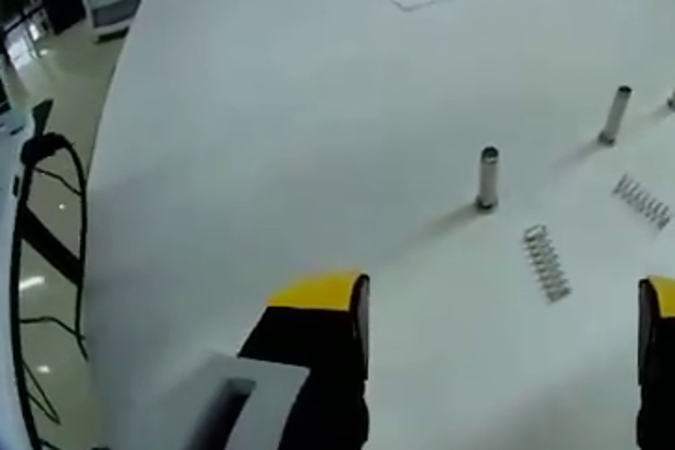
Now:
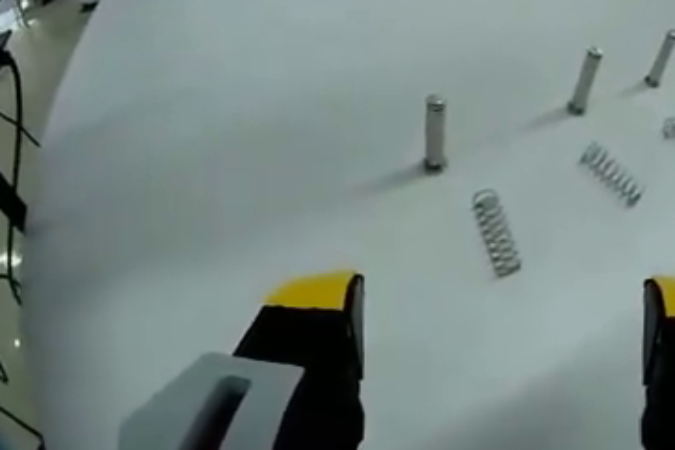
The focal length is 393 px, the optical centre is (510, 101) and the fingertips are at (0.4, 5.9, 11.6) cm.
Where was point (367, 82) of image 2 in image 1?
[411, 127]
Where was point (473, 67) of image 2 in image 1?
[508, 104]
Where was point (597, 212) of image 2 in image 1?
[632, 238]
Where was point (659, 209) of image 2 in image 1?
out of view
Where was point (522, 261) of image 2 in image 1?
[570, 287]
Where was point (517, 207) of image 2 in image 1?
[562, 238]
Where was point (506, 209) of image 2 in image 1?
[553, 240]
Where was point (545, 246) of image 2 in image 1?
[590, 272]
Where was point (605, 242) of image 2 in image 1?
[640, 264]
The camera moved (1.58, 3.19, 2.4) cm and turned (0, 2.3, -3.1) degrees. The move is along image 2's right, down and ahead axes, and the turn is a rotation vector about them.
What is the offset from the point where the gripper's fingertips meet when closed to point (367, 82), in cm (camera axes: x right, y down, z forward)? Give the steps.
Match in image 1: (411, 127)
Lens distortion: small
With the camera's turn undone = (411, 127) rotated by (0, -2.3, 3.1) degrees = (393, 121)
Shift in y = 121 - 82 = 39 px
Pixels from centre = 121 - 101 = 20 px
Depth = (focal length × move down - pixels from centre × move ahead) / shift = (393 × 3.19 - 20 × 2.4) / 39 = (1253.67 - 48) / 39 = 1205.67 / 39 = 30.9 cm
Right of the camera ≈ -11.8 cm
Down from the camera ≈ -1.6 cm
From the fingertips = (right, down, depth) - fingertips = (-11.8, -1.6, 30.9) - (0.4, 5.9, 11.6) = (-12.2, -7.5, 19.3) cm
If I closed now, would that point be between the fingertips? no
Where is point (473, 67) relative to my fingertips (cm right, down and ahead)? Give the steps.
Match in image 1: (508, 104)
Lens distortion: small
With the camera's turn undone = (508, 104) rotated by (0, -2.3, 3.1) degrees = (492, 103)
Shift in y = 103 - 67 = 36 px
Pixels from centre = 103 - 101 = 2 px
Depth = (focal length × move down - pixels from centre × move ahead) / shift = (393 × 3.19 - 2 × 2.4) / 36 = (1253.67 - 4.8) / 36 = 1248.87 / 36 = 34.7 cm
Right of the camera = (x - centre x) × depth / focal length = (473 - 510) × 34.7 / 393 = -3.3 cm
Down from the camera = (y - centre y) × depth / focal length = (67 - 101) × 34.7 / 393 = -3.0 cm
From the fingertips = (right, down, depth) - fingertips = (-3.3, -3.0, 34.7) - (0.4, 5.9, 11.6) = (-3.7, -8.9, 23.1) cm
If I closed now, would that point be between the fingertips? no
